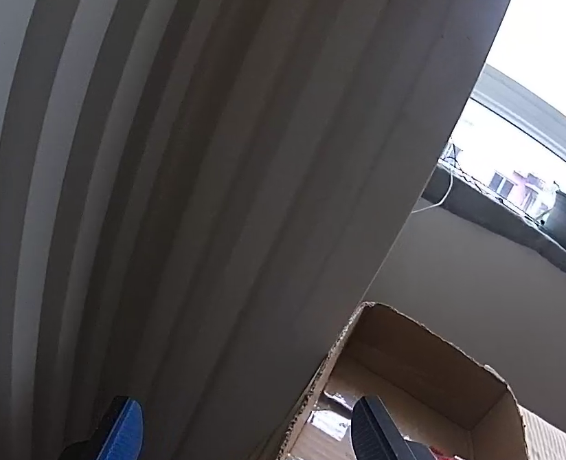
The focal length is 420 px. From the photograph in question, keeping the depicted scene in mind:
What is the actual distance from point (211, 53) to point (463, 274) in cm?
77.3

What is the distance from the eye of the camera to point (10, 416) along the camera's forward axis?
19.1 centimetres

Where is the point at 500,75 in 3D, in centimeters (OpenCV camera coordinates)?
(82.8, -61.3, 138.8)

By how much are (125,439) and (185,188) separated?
18.6cm

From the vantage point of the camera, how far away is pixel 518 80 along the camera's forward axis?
4.558 ft

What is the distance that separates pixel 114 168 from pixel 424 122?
16.0cm

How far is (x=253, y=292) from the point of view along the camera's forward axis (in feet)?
0.862

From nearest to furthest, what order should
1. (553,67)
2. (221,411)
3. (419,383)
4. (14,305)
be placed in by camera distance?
1. (14,305)
2. (221,411)
3. (419,383)
4. (553,67)

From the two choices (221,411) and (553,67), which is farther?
(553,67)

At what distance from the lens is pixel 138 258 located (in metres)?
0.262

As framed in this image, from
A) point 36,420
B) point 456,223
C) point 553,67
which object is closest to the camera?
point 36,420

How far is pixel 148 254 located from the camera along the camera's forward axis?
0.267m

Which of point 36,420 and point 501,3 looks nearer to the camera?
point 501,3

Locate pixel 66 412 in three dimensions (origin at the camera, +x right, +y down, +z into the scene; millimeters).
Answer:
(-159, 130, 260)

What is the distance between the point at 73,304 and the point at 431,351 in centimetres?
29.9

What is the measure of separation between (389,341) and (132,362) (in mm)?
225

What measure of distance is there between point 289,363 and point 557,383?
882mm

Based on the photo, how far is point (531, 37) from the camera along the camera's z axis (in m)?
1.328

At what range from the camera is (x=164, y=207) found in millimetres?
256

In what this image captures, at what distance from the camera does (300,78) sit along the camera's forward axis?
228 mm

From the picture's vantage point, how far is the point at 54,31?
12.2 centimetres

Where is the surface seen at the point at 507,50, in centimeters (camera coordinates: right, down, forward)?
(87.1, -72.3, 137.4)

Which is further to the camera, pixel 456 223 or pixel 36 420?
pixel 456 223
